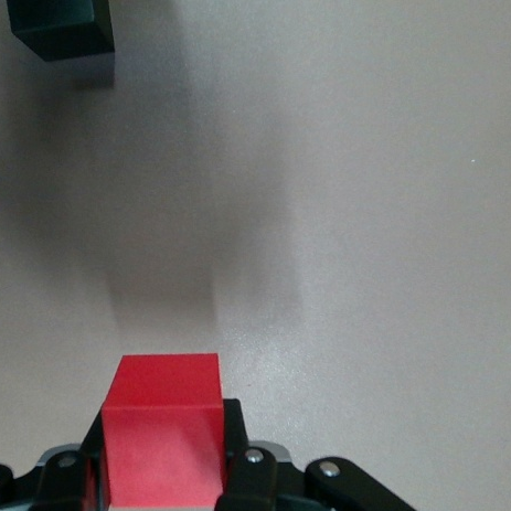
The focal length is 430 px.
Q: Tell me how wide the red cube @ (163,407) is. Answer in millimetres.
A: 34 mm
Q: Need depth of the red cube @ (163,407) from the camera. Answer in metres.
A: 0.121 m
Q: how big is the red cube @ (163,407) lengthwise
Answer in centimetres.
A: 4.8 cm
